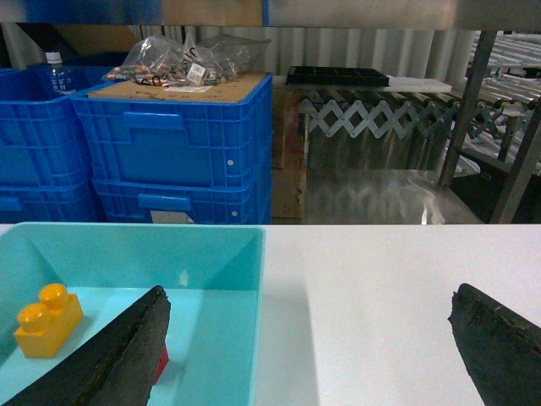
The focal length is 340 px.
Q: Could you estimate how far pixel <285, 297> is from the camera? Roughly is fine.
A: 463 mm.
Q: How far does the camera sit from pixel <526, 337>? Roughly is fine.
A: 77 mm.
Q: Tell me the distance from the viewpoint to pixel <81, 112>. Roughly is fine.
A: 606 mm.
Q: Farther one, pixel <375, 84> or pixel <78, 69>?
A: Pixel <375, 84>.
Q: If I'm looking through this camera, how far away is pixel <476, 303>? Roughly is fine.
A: 89 mm.
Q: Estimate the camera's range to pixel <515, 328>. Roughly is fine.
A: 80 mm.
